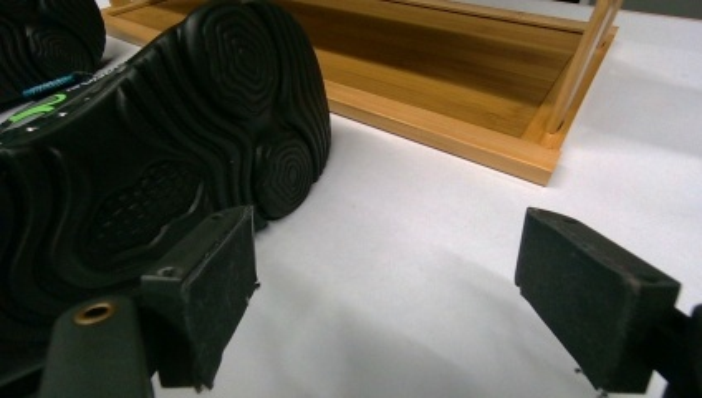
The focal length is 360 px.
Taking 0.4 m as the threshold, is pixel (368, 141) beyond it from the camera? no
